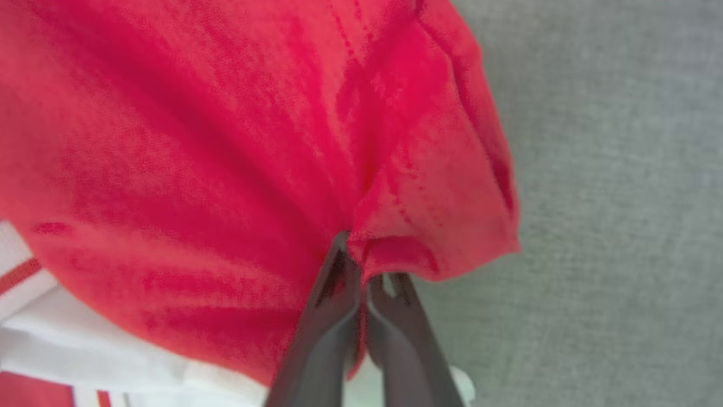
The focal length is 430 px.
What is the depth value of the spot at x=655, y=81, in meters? About 0.100 meters.
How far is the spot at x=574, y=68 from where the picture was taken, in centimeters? It's about 10.1 centimeters away.
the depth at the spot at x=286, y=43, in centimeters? 10.7 centimeters from the camera.
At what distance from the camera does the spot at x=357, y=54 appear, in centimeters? 10.3 centimeters or so.
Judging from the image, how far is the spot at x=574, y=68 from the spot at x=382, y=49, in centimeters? I get 4.6 centimeters.
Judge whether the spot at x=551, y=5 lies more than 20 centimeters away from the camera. No
